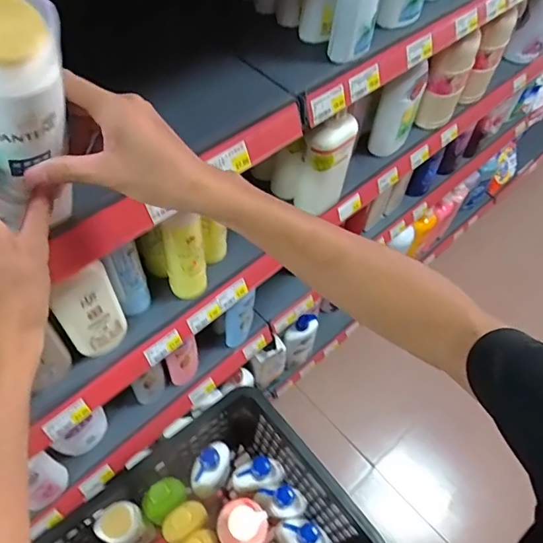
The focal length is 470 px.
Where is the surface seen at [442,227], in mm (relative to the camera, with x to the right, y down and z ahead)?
(599, -153, 1641)

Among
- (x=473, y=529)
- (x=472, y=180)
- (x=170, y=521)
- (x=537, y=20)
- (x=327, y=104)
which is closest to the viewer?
(x=327, y=104)

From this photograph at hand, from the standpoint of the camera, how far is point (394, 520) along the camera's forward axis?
136.5 cm

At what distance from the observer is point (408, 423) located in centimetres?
143.5

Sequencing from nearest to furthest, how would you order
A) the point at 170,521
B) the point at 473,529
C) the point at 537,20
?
the point at 170,521, the point at 537,20, the point at 473,529

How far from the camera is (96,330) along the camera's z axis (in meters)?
0.636

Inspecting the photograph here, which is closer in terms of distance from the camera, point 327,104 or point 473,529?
point 327,104

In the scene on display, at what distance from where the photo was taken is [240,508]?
0.723m

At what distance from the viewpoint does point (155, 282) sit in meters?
0.761

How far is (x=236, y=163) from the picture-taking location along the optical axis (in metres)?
0.549

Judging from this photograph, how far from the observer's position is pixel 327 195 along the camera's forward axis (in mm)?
844

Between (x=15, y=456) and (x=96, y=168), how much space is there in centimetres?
19.8

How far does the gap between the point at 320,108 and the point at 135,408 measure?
26.34 inches

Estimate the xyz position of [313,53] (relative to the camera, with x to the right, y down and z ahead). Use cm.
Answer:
(5.8, -30.3, 65.3)

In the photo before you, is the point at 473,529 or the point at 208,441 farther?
the point at 473,529

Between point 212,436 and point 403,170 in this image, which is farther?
point 403,170

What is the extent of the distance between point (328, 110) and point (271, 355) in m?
0.702

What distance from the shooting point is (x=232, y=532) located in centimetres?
70.2

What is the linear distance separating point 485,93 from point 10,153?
1132 millimetres

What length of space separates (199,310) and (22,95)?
0.524 m

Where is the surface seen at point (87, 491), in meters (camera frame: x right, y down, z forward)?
(-0.346, 0.413, 0.885)

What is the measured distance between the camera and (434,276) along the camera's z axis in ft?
1.240

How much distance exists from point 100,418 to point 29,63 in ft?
2.516
